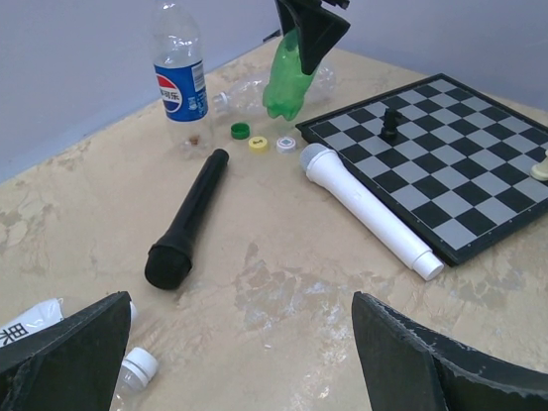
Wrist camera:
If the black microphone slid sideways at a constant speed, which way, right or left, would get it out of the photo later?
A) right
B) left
A) right
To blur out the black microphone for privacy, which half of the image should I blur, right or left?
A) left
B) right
A) left
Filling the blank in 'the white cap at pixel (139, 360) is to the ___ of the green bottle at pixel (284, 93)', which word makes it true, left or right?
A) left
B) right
A) left
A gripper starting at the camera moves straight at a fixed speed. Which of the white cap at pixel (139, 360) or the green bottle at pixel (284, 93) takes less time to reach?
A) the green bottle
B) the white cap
B) the white cap
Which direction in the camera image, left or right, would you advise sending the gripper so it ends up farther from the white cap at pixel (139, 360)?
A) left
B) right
B) right
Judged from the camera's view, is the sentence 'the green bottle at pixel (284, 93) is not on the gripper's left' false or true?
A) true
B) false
A) true
